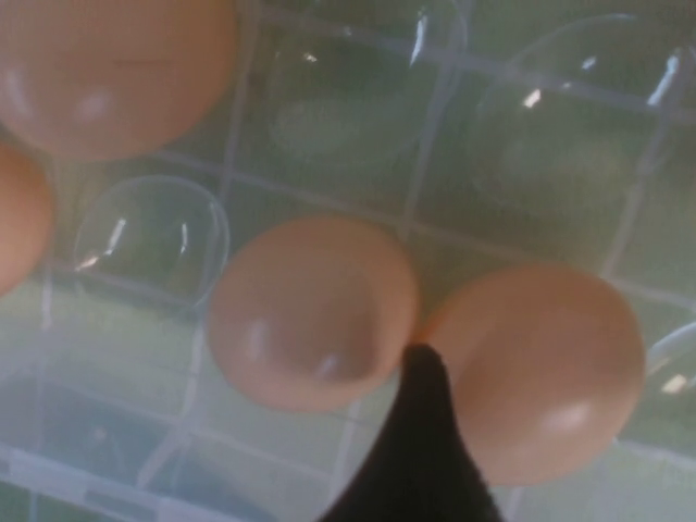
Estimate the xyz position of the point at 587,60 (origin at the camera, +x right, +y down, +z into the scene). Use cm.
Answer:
(5.3, -4.4, 14.1)

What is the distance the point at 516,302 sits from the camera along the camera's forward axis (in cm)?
13.7

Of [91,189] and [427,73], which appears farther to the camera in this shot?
[91,189]

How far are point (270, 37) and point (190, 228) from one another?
0.178 ft

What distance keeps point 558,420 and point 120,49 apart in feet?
0.37

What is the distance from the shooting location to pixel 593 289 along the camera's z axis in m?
0.14

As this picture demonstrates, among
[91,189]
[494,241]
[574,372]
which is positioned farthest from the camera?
[91,189]

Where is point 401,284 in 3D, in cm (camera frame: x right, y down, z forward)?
(1.4, 0.4, 14.5)

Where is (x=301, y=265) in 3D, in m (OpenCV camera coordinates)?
(-0.008, -0.001, 0.141)

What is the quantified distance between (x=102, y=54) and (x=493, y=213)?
9.1cm

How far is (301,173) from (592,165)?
0.07m

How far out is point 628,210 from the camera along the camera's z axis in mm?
148

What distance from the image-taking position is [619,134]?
0.14 meters

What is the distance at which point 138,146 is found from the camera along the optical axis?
14.1cm

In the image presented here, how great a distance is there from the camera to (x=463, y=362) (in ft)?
0.45

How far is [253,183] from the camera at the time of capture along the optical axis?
16.9 cm

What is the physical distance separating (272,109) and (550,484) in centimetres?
12.2

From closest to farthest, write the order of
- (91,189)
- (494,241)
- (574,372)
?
1. (574,372)
2. (494,241)
3. (91,189)

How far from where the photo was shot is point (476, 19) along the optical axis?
5.68 inches

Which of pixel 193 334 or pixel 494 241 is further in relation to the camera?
pixel 193 334

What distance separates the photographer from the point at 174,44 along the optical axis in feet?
0.44

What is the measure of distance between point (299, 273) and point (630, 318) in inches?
2.74
